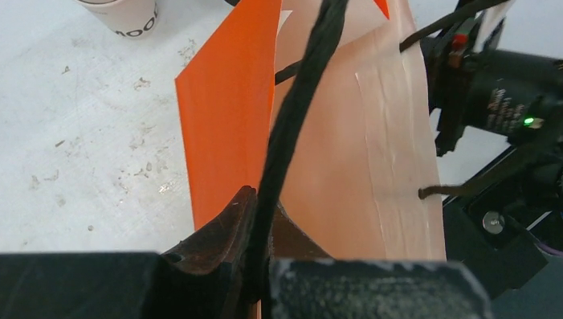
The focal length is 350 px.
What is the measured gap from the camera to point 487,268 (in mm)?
456

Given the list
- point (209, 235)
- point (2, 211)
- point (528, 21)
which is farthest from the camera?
point (528, 21)

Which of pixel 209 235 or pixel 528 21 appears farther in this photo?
pixel 528 21

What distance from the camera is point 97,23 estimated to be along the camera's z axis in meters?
0.430

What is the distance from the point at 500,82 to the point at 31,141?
19.06 inches

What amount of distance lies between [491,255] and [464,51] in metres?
0.343

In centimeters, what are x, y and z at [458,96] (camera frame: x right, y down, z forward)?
(11.8, -4.2, 23.4)

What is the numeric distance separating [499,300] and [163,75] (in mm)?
520

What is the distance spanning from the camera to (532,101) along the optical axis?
0.715ft

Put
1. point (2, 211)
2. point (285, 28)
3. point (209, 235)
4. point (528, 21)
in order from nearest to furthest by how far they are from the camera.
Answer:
point (209, 235), point (285, 28), point (2, 211), point (528, 21)

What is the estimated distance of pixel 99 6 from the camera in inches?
12.81

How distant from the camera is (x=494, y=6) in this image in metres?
0.222

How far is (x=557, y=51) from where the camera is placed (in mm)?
493

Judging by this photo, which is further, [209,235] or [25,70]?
[25,70]

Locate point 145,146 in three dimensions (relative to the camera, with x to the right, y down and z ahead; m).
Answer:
(-0.168, -0.016, 0.425)

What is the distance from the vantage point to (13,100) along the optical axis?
1.353 feet

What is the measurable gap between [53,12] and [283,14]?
414 mm

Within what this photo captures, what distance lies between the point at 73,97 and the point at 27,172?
10.5 centimetres

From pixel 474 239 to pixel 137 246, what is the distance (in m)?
0.426

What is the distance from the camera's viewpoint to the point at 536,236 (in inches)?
18.37

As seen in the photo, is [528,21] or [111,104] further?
[528,21]

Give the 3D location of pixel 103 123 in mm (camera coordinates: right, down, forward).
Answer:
(-221, -45, 422)

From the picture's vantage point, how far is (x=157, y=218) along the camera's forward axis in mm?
420
